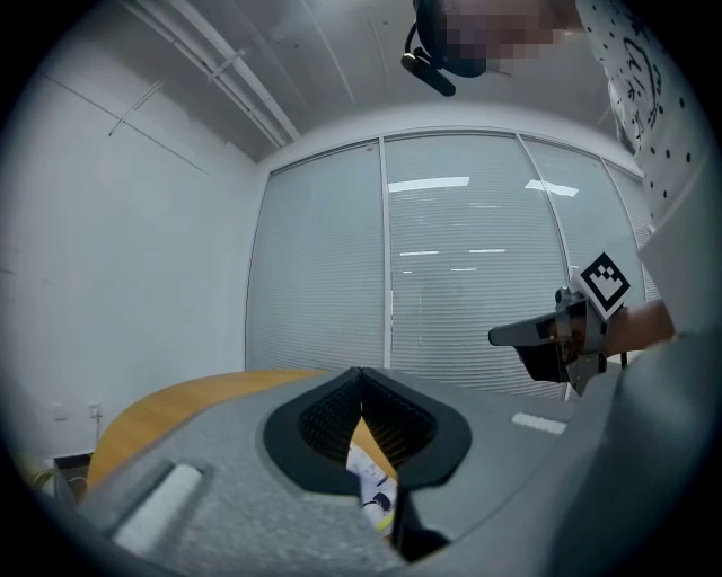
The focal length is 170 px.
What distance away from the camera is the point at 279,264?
1.173m

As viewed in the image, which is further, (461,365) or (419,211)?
(419,211)

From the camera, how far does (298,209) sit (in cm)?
122.2

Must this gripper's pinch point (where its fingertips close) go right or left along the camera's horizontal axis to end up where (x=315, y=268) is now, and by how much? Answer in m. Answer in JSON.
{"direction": "left", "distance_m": 0.311}

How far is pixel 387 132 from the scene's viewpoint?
1108mm

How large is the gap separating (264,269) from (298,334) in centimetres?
58.1

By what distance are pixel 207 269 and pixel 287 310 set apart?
727 millimetres

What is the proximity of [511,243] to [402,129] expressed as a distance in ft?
3.946

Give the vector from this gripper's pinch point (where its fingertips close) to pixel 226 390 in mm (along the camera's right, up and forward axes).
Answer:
(-547, -368, 393)

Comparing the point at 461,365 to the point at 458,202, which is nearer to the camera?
the point at 461,365

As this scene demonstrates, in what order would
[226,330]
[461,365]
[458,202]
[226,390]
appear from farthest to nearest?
[226,330] > [458,202] > [461,365] > [226,390]

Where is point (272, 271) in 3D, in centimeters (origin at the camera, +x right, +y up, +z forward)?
(-66.8, 10.3, 118.1)

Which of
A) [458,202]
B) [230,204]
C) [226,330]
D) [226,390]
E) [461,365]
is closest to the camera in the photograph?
[226,390]

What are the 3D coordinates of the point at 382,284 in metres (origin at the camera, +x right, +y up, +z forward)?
(0.116, 0.001, 0.935)

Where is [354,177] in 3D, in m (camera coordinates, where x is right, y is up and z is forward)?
(-0.053, 0.792, 1.131)

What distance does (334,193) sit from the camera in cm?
115.2

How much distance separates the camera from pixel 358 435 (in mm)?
368

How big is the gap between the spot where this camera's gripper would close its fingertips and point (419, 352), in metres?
0.824

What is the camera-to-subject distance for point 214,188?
1.084m

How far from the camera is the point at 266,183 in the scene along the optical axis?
4.593 feet

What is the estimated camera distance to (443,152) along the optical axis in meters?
0.969

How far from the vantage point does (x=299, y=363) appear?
0.995m

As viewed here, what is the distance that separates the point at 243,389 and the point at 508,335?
85.1 centimetres

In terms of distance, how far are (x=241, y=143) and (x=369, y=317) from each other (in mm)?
2232

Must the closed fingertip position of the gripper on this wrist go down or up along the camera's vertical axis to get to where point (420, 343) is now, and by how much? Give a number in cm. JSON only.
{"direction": "down", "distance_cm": 25.0}

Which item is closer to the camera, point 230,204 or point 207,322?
point 207,322

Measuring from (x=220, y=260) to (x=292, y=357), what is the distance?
0.961 metres
